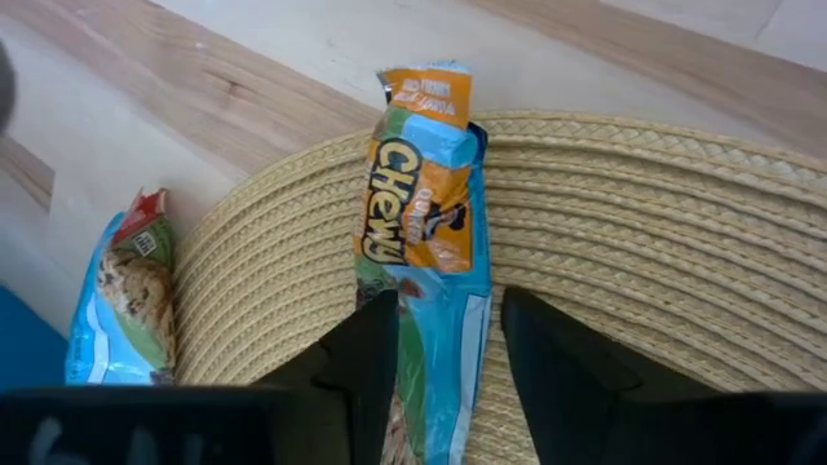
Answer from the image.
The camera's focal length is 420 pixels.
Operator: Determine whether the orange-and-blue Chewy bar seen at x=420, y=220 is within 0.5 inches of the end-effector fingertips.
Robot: No.
